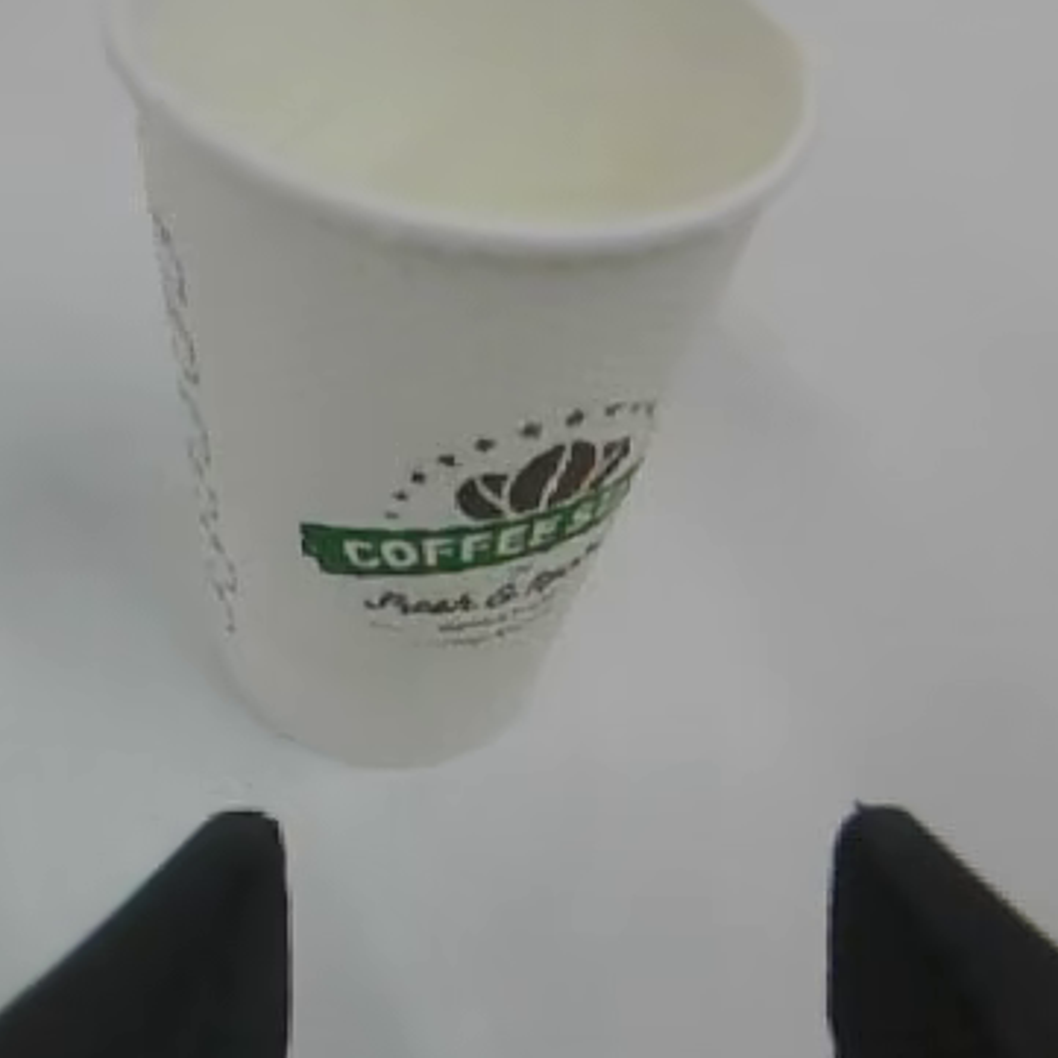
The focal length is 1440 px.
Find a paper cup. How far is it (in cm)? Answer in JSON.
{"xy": [446, 326], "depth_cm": 15.8}
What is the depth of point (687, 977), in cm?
22.4
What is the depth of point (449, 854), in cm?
23.2
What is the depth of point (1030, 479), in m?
0.33
